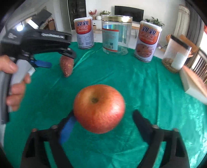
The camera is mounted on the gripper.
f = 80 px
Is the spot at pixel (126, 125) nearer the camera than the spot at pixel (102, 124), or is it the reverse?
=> The spot at pixel (102, 124).
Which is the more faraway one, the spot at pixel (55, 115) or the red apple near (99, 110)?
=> The spot at pixel (55, 115).
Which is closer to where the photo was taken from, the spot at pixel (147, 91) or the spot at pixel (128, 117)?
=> The spot at pixel (128, 117).
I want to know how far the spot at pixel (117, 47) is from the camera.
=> Approximately 20.6 centimetres.
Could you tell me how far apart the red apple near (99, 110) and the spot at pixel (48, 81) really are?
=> Approximately 18.0 centimetres.
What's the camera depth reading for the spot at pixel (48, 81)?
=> Approximately 17.4 centimetres.
